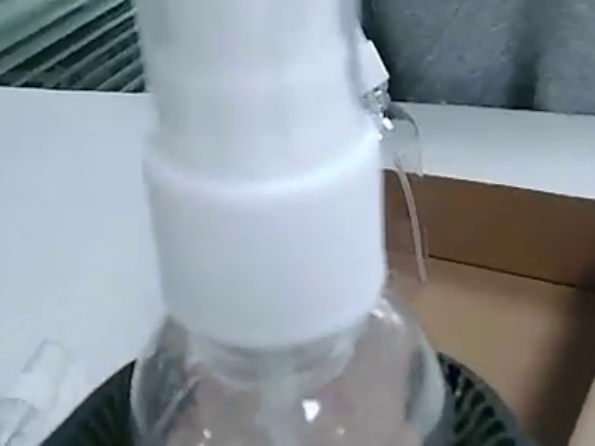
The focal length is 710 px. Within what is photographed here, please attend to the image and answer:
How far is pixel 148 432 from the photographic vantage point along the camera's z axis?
0.100 meters

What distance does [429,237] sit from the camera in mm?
351

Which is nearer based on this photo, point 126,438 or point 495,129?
point 126,438

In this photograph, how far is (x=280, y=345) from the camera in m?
0.089

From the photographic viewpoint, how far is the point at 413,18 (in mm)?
470

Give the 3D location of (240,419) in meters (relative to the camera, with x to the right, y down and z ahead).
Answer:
(-0.008, 0.026, 0.095)

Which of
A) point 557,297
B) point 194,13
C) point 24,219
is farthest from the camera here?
point 24,219

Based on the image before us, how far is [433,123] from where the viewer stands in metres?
0.459

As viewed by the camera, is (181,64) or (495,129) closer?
(181,64)

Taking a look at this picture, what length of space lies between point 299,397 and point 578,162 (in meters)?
0.348

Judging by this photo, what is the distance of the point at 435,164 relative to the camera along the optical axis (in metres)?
0.422

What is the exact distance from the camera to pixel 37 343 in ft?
1.141

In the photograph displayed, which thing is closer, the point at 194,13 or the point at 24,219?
the point at 194,13

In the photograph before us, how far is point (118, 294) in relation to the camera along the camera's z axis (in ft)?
1.211

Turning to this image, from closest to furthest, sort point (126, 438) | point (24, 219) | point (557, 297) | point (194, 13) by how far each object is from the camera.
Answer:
point (194, 13) < point (126, 438) < point (557, 297) < point (24, 219)

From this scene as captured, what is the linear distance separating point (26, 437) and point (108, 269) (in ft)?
0.353

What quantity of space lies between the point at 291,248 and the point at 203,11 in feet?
0.092

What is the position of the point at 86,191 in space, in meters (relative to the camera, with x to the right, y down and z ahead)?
(-0.133, -0.020, 0.456)

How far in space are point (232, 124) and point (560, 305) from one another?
271 millimetres

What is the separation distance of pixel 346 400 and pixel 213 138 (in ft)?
0.132

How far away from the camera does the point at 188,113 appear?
7.9 centimetres

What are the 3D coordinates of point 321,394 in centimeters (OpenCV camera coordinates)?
(0.3, 2.3, 9.4)
